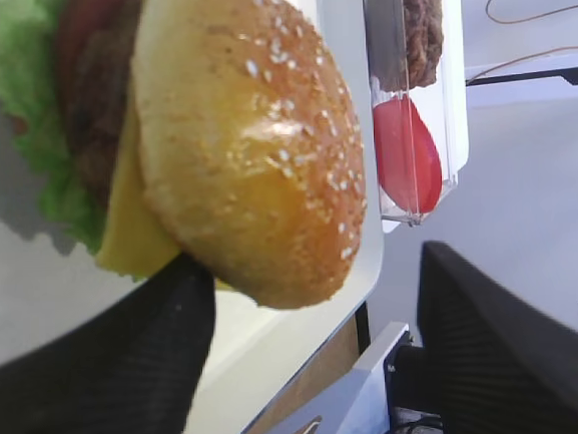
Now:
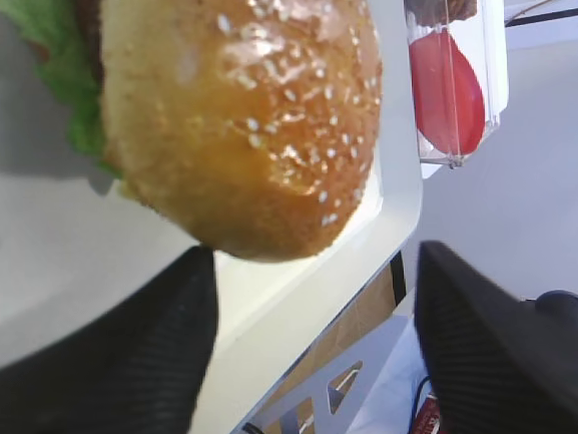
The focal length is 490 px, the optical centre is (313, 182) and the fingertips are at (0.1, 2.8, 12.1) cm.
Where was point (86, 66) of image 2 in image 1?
[61, 135]
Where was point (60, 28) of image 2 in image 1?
[39, 102]
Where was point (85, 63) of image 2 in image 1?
[60, 133]
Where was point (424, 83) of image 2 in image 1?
[386, 145]
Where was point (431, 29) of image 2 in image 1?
[393, 94]
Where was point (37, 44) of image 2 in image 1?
[17, 117]
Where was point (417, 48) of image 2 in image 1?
[379, 112]
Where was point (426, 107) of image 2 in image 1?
[387, 167]
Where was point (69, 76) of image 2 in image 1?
[46, 146]
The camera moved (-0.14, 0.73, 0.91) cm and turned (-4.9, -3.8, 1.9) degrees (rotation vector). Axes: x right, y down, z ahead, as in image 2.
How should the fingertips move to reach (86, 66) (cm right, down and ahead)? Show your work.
Same point in image 1: (61, 135)
Lens distortion: small
With the camera's turn undone = (61, 135) rotated by (4.9, 3.8, -1.9) degrees = (96, 102)
Parallax in y = 102 - 66 = 36 px
Pixels from centre = 102 - 182 = -80 px
Depth = (focal length × move down - pixels from centre × move ahead) / parallax = (490 × 0.73 - (-80) × 0.91) / 36 = (357.7 - (-72.8)) / 36 = 430.5 / 36 = 12.0 cm
Right of the camera = (x - centre x) × depth / focal length = (86 - 313) × 12.0 / 490 = -5.6 cm
Down from the camera = (y - centre y) × depth / focal length = (66 - 182) × 12.0 / 490 = -2.8 cm
Offset = (right, down, depth) - fingertips = (-5.6, -2.8, 12.0) - (0.1, 2.8, 12.1) = (-5.7, -5.6, -0.1) cm
Would closing now pinch that exact spot? no
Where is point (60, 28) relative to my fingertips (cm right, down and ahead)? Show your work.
Same point in image 1: (39, 102)
Lens distortion: small
With the camera's turn undone = (39, 102) rotated by (4.9, 3.8, -1.9) degrees = (73, 70)
Parallax in y = 70 - 28 = 42 px
Pixels from centre = 70 - 182 = -112 px
Depth = (focal length × move down - pixels from centre × move ahead) / parallax = (490 × 0.73 - (-112) × 0.91) / 42 = (357.7 - (-101.92)) / 42 = 459.62 / 42 = 10.9 cm
Right of the camera = (x - centre x) × depth / focal length = (60 - 313) × 10.9 / 490 = -5.6 cm
Down from the camera = (y - centre y) × depth / focal length = (28 - 182) × 10.9 / 490 = -3.4 cm
Offset = (right, down, depth) - fingertips = (-5.6, -3.4, 10.9) - (0.1, 2.8, 12.1) = (-5.7, -6.2, -1.2) cm
Would closing now pinch that exact spot? no
